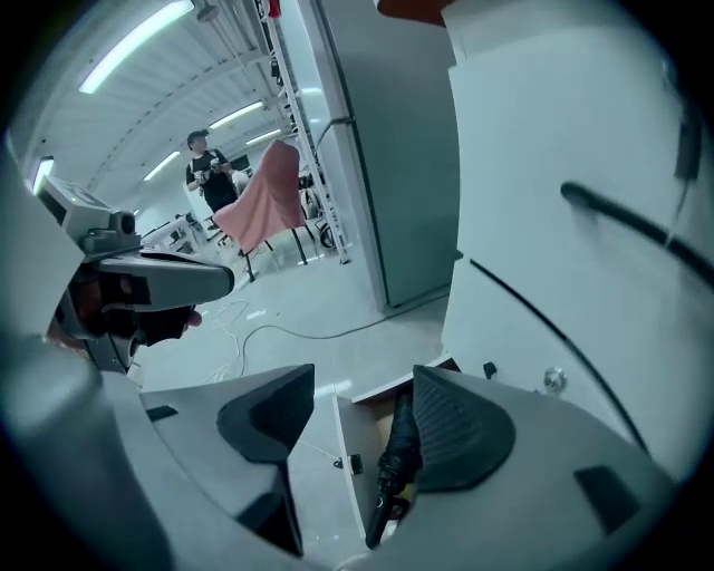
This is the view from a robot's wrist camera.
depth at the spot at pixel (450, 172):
17.7 inches
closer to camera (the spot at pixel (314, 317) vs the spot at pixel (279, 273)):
The spot at pixel (314, 317)
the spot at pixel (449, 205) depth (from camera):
20.5 inches
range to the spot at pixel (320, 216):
92.1 inches
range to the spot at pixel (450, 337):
10.0 inches
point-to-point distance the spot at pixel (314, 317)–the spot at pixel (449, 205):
29.6 inches
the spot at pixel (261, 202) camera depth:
37.9 inches
